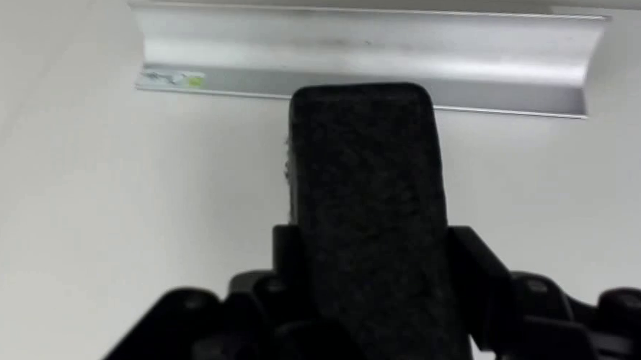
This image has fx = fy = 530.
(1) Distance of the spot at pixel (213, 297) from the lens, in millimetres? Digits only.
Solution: 117
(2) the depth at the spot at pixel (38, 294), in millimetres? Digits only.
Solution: 292
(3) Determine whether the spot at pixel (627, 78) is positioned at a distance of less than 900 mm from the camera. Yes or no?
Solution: yes
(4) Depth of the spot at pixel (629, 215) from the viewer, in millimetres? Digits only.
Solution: 320
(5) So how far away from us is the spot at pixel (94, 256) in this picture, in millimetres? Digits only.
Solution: 305
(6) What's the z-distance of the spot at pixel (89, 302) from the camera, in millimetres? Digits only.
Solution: 288
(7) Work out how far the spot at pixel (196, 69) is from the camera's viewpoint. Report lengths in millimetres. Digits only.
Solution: 389
